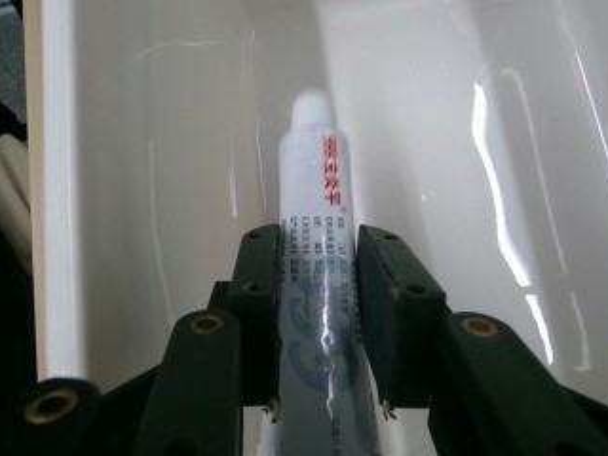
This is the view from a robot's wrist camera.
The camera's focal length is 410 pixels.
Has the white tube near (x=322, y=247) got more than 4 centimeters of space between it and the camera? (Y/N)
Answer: Y.
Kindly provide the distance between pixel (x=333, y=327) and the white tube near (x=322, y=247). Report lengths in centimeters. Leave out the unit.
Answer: 1.7
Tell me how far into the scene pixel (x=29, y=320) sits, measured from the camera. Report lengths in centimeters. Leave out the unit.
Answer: 27.8
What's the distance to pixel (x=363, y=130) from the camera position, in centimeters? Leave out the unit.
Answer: 20.0
